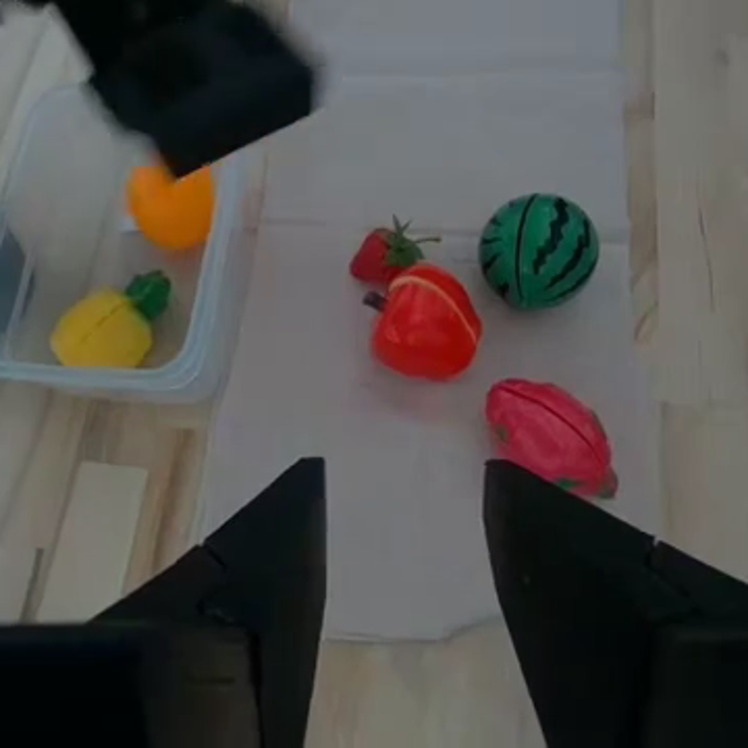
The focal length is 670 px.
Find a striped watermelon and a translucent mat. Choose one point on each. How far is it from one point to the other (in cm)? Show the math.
Striped watermelon: at (539, 248), depth ≈ 34.4 cm
Translucent mat: at (404, 478), depth ≈ 36.8 cm
Gap across the image ≈ 13.9 cm
Depth gap = 36.8 − 34.4 = 2.4 cm
Total distance = √(gap across the image² + depth gap²) = √(13.9² + 2.4²) = 14.1 cm
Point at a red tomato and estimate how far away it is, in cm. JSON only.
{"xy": [429, 323], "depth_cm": 34.8}
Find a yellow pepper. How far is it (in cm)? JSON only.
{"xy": [104, 329], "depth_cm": 36.5}
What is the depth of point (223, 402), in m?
0.392
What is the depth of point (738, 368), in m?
0.373
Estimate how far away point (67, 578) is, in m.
0.370
